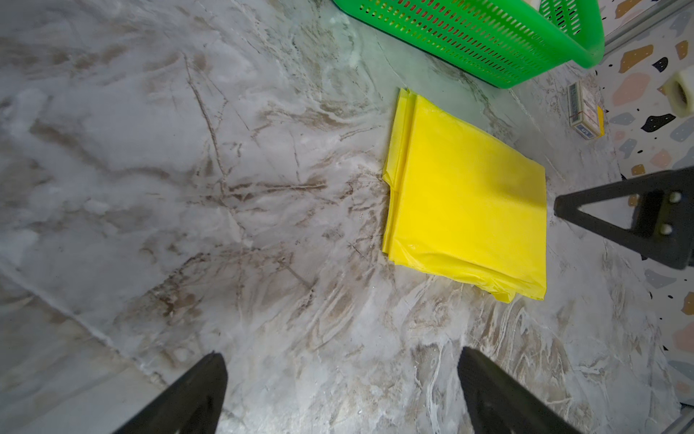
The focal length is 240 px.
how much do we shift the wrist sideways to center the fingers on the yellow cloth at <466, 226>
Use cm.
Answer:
right 12.9cm
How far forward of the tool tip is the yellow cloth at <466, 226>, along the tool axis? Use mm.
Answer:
around 164mm
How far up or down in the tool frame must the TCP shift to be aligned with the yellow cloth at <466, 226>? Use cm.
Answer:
down 3.0cm
